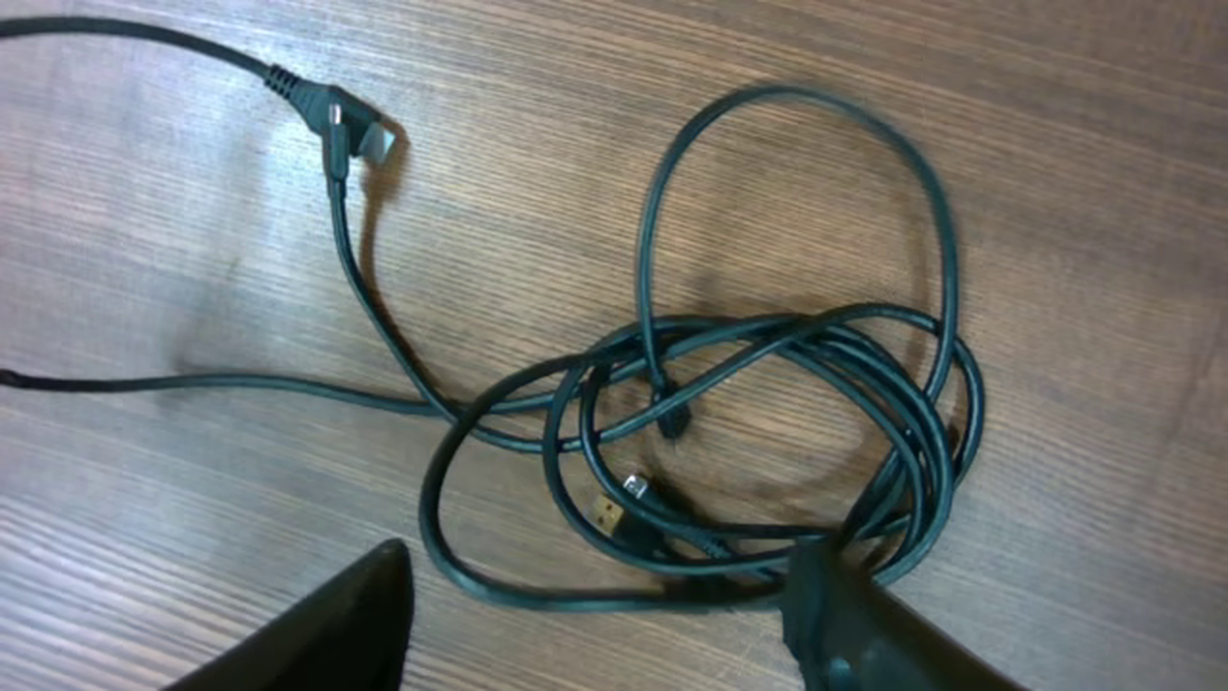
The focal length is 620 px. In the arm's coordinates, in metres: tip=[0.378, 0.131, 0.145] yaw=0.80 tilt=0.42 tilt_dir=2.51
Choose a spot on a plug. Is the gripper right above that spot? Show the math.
Plug: at (321, 102)
Where the gripper would land: (632, 435)
Offset right in the picture ≈ -0.124 m
Offset up in the picture ≈ 0.128 m
Picture right, in the arm's axes = (cos(yaw), sin(yaw)) = (cos(0.80), sin(0.80)) = (0.697, 0.717)
Picture up, in the arm's axes = (-sin(yaw), cos(yaw)) = (-0.717, 0.697)
Move = offset right * picture right + offset up * picture up = -0.124 * (0.697, 0.717) + 0.128 * (-0.717, 0.697) = (-0.178, 0.000) m
Goal = tip + move = (0.378, 0.131) + (-0.178, 0.000) = (0.200, 0.131) m
Length of the move = sqrt((-0.178)^2 + 0.000^2) = 0.178 m
Lined up (within 0.02 m)? 0.178 >= 0.02, so no
